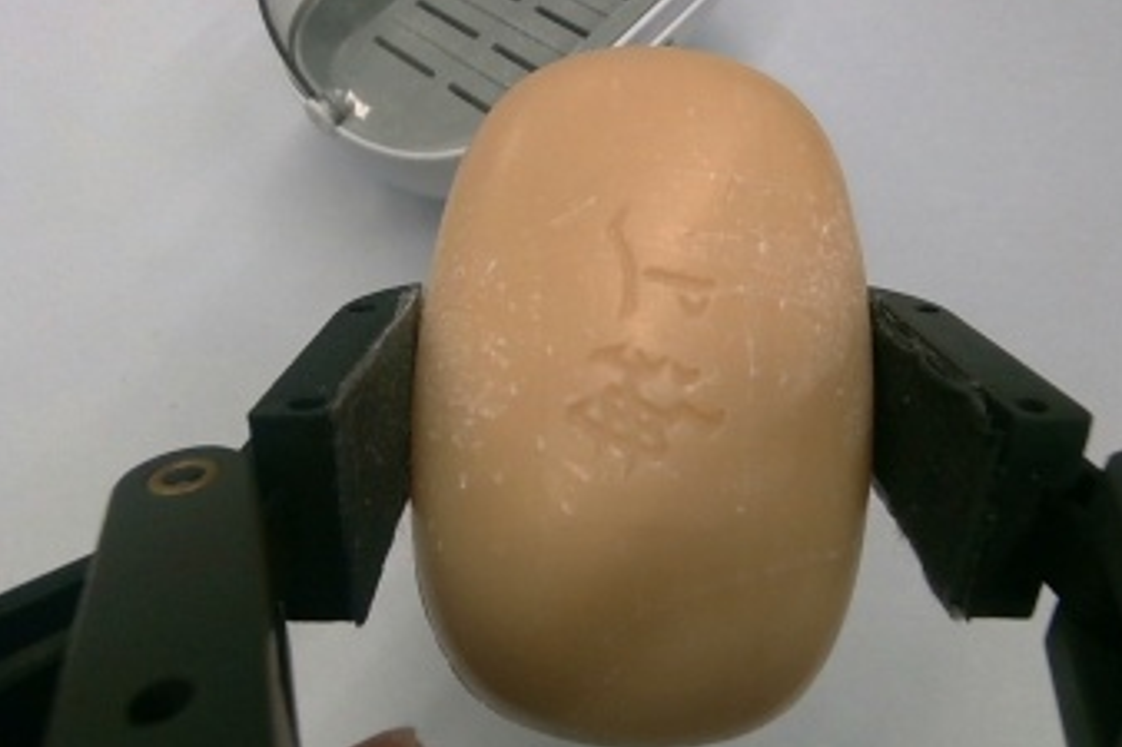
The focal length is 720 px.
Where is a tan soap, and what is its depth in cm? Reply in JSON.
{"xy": [642, 366], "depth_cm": 8.0}
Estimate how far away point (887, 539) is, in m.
0.196
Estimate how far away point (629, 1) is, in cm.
19.3
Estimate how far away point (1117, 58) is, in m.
0.234
